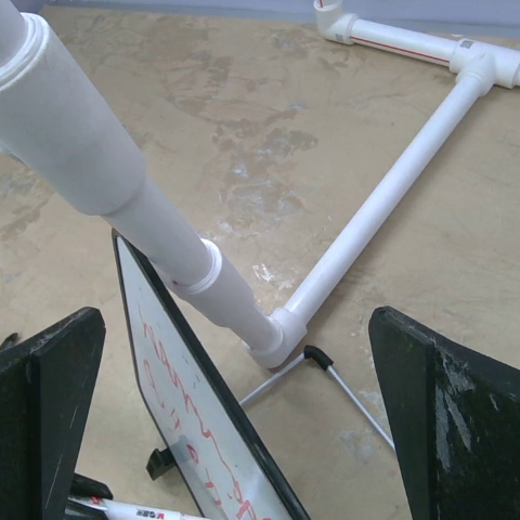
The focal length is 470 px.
tool tip to the whiteboard at <241, 476> - 3 inches
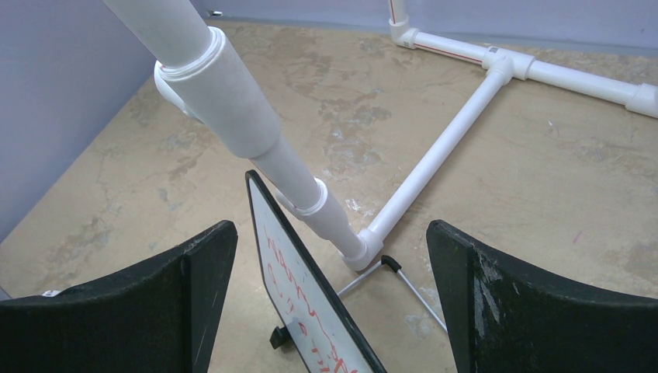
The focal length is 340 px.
tool tip to the whiteboard at <332, 345> - 5 inches
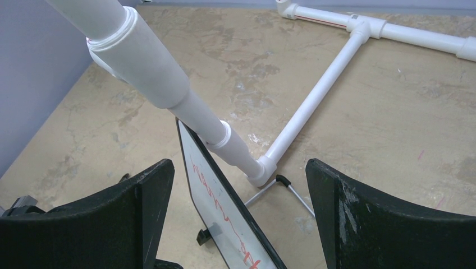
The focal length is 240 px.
tool tip to the whiteboard at <245, 247> - 4 inches
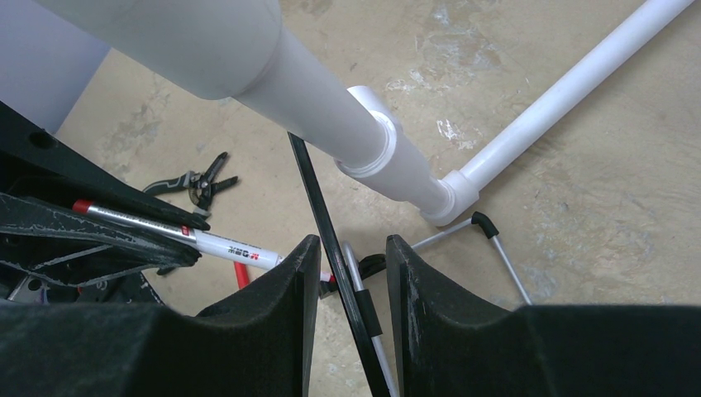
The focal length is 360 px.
tool tip to the red cap at <81, 206> - 5 inches
